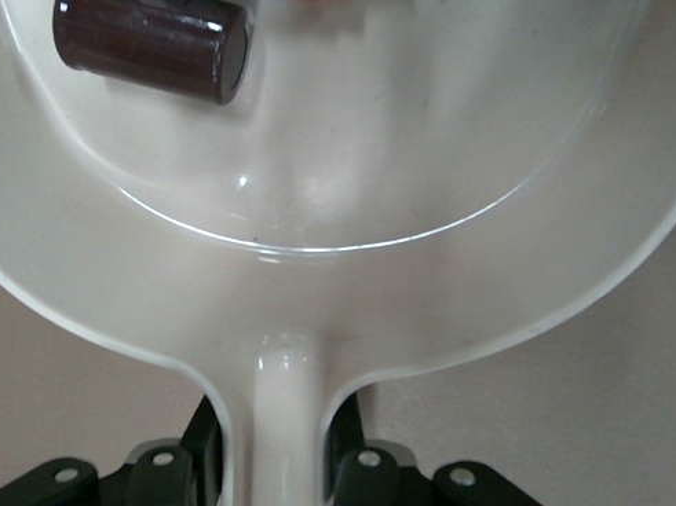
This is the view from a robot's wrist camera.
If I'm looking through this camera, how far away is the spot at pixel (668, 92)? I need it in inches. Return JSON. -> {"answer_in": 6}
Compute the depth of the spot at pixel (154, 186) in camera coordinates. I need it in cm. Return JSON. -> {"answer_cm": 19}
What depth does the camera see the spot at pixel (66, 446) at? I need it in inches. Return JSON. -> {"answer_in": 9}
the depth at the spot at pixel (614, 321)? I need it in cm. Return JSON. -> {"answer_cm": 19}
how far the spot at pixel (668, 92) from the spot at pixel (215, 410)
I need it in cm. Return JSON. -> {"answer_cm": 15}
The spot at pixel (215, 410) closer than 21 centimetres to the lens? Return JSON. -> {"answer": true}
